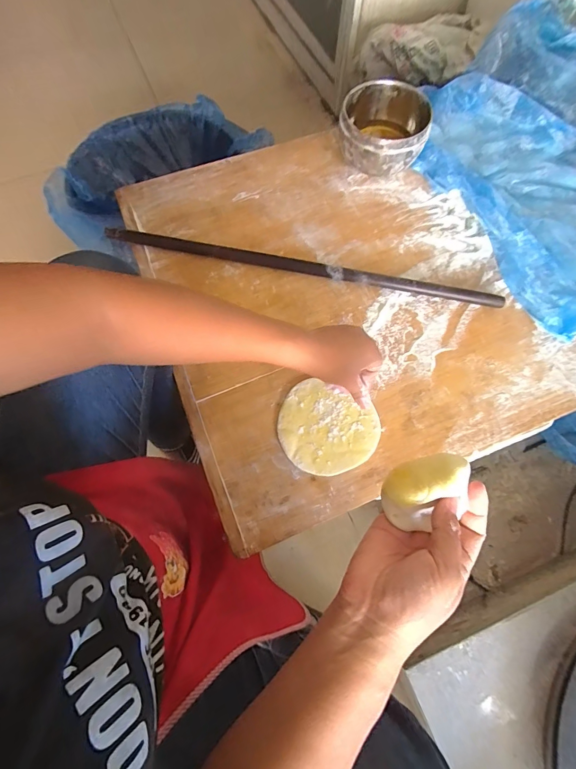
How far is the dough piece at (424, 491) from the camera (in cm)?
31.0
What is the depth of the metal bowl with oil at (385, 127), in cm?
67.7
